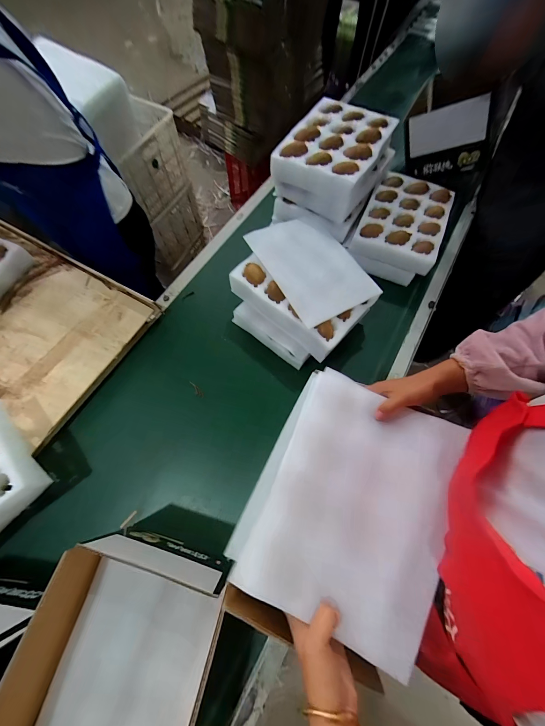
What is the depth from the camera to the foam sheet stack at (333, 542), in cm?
35.3
